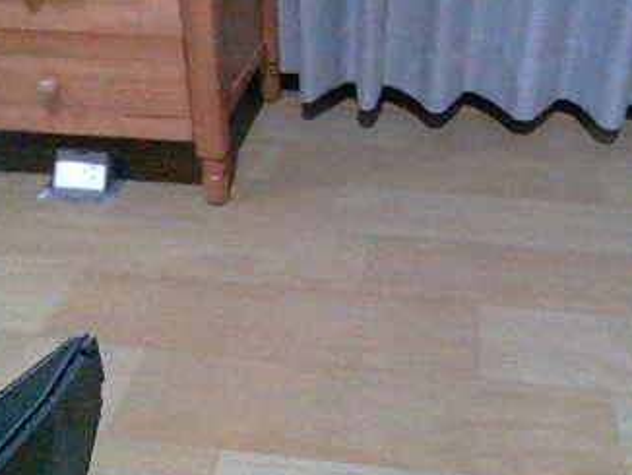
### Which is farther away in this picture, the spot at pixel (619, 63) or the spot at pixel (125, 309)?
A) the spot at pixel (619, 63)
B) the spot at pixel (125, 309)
A) the spot at pixel (619, 63)

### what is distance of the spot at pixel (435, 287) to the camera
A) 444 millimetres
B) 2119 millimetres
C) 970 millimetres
C) 970 millimetres

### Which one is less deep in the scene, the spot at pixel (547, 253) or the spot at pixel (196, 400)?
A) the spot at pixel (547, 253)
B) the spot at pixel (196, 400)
B) the spot at pixel (196, 400)

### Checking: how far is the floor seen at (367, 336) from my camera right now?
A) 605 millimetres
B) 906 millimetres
B) 906 millimetres

